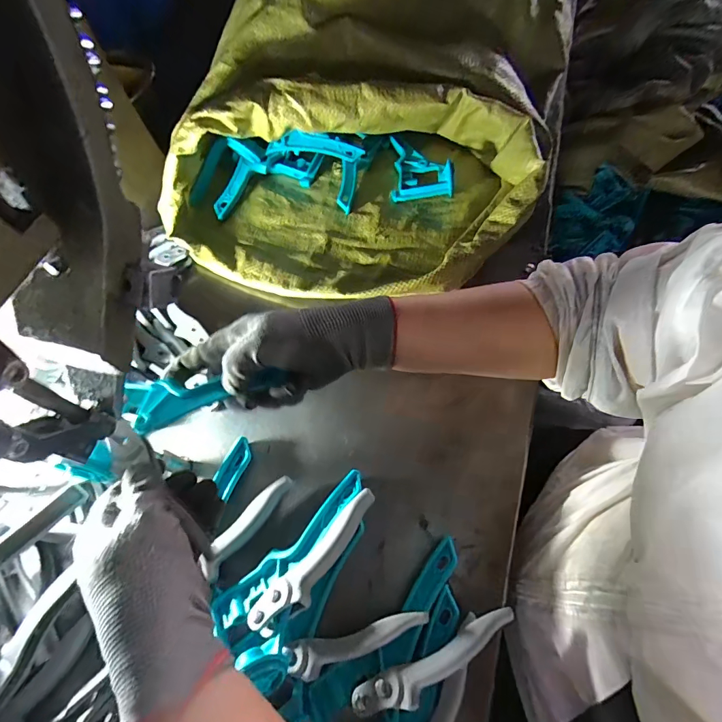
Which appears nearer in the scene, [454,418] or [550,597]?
[550,597]

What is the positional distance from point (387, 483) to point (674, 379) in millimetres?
234

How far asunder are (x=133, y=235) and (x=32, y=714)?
35.8 cm

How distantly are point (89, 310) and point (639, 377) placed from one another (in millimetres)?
351

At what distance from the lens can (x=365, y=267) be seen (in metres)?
0.47

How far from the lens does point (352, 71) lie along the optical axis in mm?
510

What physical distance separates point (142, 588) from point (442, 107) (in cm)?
55.1

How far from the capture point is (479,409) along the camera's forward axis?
397 millimetres

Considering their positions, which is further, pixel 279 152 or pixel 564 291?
pixel 279 152

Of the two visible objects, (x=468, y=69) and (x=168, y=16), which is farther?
(x=168, y=16)

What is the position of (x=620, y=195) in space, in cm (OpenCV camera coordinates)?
(49.9, -31.8, 75.2)

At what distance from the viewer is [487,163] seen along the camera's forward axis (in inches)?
21.72

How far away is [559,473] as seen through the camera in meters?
0.43

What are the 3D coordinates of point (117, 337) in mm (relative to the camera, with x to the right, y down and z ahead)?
(-132, -13, 211)

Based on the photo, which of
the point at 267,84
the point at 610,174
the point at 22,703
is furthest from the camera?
the point at 610,174

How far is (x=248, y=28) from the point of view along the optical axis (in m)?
0.45

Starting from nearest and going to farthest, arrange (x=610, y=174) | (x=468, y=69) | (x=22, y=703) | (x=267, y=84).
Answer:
(x=22, y=703) → (x=267, y=84) → (x=468, y=69) → (x=610, y=174)

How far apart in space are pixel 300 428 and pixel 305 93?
0.37 meters

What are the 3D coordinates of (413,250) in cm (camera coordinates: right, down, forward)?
(6.5, -13.6, 48.4)

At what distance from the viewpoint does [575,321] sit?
11.66 inches

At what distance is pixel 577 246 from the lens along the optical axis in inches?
29.24

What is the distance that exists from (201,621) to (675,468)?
0.27 meters

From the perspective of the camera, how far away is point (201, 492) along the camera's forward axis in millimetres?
286
